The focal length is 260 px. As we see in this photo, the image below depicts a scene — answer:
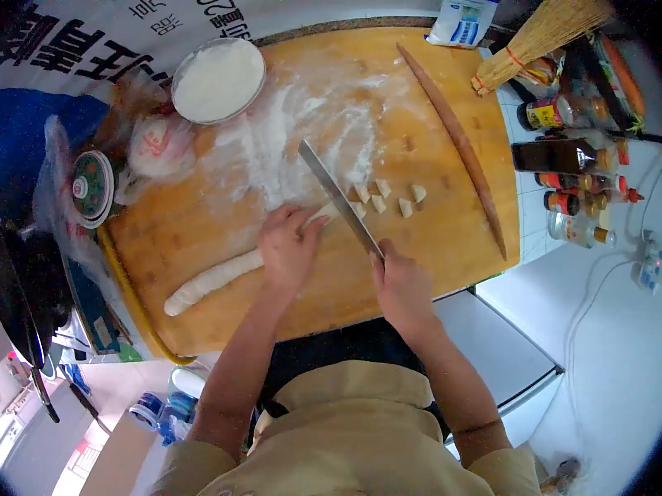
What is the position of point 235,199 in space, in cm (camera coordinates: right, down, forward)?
(-14.9, -7.6, 37.5)

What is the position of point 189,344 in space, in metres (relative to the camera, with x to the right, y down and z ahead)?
(-0.289, 0.199, 0.437)

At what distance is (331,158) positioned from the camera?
1.222ft

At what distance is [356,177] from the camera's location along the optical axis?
0.38 meters

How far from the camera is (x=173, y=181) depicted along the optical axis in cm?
34.5

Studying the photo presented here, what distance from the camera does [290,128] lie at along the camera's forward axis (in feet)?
1.16

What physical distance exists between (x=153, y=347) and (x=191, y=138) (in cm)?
46.2

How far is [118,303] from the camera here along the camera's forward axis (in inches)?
16.34

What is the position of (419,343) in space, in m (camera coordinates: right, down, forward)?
(0.115, 0.121, 0.296)

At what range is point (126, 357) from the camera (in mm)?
464

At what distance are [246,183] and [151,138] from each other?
0.17m

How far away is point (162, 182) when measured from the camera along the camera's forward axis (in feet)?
1.10

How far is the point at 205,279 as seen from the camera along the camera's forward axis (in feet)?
1.29

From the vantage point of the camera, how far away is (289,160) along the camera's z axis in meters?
0.37

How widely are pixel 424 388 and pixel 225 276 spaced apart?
386 mm
